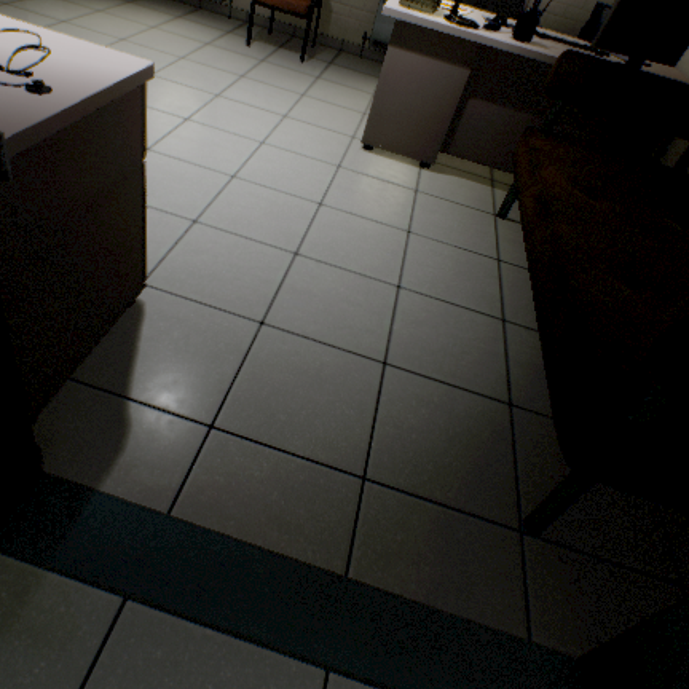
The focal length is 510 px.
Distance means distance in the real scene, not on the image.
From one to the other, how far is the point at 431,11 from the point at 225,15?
9.91 feet

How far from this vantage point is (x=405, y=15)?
2.64 m

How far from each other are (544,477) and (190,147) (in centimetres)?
241

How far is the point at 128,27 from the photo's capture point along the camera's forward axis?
3898 millimetres

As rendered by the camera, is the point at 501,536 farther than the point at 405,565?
Yes

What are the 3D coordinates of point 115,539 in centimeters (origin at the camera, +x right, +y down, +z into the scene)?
(-57, 48, 132)

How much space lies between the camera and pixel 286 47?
449 cm

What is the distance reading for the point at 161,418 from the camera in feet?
5.25

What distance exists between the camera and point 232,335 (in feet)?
6.24

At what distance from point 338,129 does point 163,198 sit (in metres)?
1.57

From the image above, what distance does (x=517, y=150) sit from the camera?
270 cm

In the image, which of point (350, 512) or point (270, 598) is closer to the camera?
point (270, 598)

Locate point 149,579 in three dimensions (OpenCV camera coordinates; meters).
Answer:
(-0.47, 0.55, 1.28)

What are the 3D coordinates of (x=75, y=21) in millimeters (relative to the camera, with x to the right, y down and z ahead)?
(-2165, -2596, 3728)

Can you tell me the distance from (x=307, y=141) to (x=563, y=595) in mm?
2740

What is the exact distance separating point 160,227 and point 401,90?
1.73 m

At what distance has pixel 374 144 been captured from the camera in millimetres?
3233

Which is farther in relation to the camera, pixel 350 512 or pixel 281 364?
pixel 281 364

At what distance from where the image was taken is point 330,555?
146cm

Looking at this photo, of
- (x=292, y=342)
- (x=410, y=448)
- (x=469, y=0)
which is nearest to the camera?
(x=410, y=448)

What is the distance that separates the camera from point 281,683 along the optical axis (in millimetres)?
1247

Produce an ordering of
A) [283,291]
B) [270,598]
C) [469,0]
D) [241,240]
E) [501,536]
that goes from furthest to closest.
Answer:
[469,0]
[241,240]
[283,291]
[501,536]
[270,598]

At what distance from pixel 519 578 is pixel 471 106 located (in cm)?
257
